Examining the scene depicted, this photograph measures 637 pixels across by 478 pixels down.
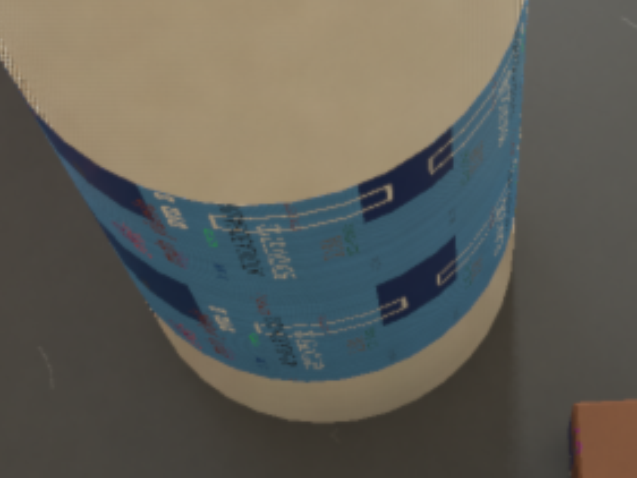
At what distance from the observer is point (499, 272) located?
16.41 inches

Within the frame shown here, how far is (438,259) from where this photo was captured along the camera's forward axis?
0.353 meters

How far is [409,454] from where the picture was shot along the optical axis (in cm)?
43.8

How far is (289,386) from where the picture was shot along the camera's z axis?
1.344ft

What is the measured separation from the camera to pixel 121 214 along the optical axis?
32.3 centimetres
